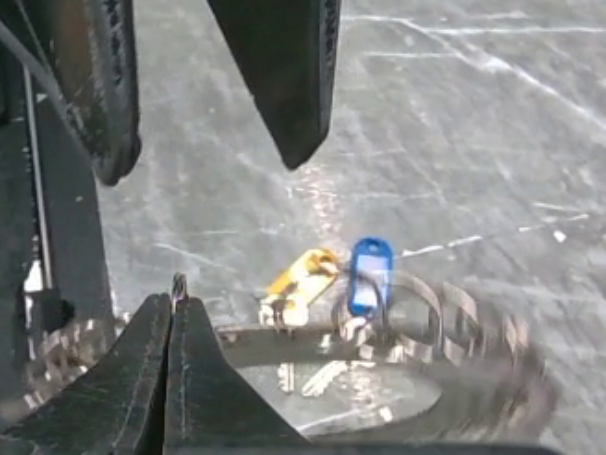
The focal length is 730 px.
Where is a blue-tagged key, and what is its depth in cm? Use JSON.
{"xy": [372, 263], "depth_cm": 40.8}
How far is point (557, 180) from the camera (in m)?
0.419
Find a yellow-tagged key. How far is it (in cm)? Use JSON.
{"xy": [315, 272], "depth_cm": 40.8}
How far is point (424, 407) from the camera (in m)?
0.372
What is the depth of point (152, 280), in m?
0.421
